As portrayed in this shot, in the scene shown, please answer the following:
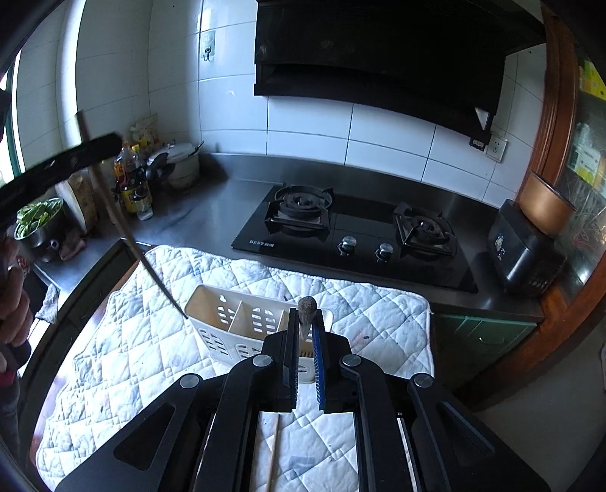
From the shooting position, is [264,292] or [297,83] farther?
[297,83]

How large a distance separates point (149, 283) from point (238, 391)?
1.803 feet

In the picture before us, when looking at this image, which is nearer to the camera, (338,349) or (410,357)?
(338,349)

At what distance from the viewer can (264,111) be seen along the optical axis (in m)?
0.793

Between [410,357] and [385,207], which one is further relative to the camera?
[385,207]

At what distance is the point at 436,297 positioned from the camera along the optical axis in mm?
540

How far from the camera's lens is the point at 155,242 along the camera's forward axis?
635mm

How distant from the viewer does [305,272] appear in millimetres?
582

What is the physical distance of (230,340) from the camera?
0.277m

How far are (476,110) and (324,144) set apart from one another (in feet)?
2.079

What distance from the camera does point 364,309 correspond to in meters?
0.476

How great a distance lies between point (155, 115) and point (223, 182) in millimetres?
543

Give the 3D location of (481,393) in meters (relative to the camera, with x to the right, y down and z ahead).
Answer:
(0.868, 0.656, 0.729)

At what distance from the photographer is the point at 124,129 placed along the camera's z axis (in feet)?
2.318

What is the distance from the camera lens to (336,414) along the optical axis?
0.311 metres

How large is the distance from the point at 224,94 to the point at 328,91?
442 mm

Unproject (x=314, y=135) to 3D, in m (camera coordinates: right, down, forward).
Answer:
(0.051, -0.481, 0.826)

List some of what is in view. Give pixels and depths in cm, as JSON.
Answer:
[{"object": "white quilted mat", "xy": [144, 348], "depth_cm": 35.7}, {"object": "cream utensil caddy", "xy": [242, 326], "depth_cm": 32.9}]
